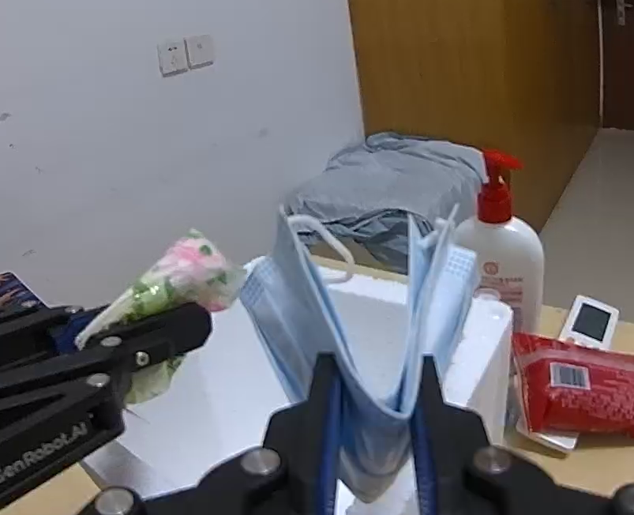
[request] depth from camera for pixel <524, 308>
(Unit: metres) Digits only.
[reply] 0.357
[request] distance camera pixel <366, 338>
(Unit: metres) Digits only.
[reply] 0.271
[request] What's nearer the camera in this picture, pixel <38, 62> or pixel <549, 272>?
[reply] pixel <38, 62>
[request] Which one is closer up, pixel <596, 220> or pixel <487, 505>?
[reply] pixel <487, 505>
